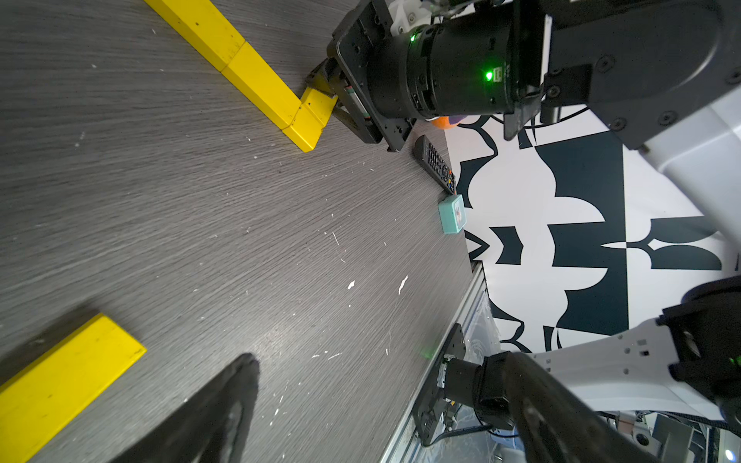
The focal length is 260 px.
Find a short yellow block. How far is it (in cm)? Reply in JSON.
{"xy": [248, 71], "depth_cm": 21.0}
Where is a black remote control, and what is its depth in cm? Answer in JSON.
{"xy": [428, 158], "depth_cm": 45.0}
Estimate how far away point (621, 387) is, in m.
0.25
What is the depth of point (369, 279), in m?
0.34
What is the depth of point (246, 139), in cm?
22.1
